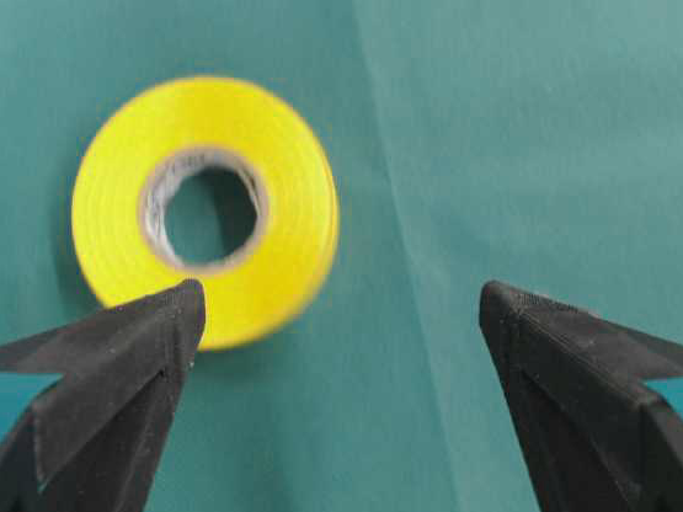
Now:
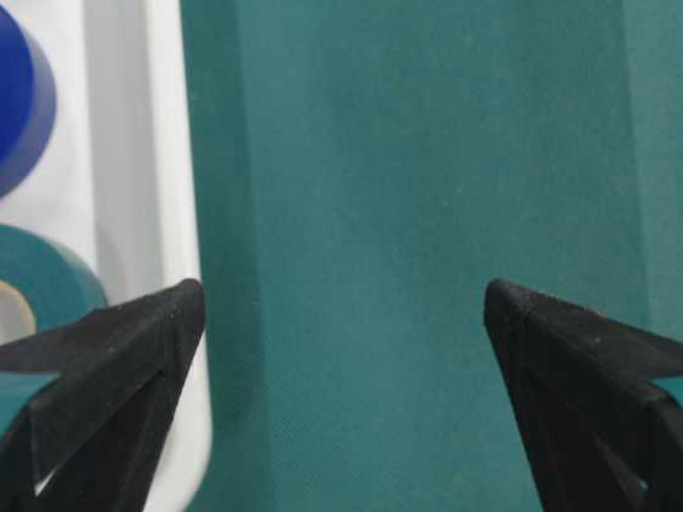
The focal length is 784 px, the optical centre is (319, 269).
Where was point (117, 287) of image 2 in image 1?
out of view
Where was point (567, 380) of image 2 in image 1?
on the gripper
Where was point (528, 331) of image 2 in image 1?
on the gripper
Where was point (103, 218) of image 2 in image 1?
out of view
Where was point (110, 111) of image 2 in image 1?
out of view
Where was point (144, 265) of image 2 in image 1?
out of view
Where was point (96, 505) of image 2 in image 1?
on the gripper
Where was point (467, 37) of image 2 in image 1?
[263, 445]
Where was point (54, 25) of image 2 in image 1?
out of view
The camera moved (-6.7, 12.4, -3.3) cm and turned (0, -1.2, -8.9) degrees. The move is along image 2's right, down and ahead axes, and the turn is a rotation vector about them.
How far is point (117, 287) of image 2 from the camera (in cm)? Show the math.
Match in image 1: out of view, so can't triangulate
Estimated depth ≈ 25.1 cm
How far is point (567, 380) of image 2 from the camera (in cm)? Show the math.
Match in image 1: it moves with the camera, so can't triangulate
Estimated depth ≈ 12.0 cm
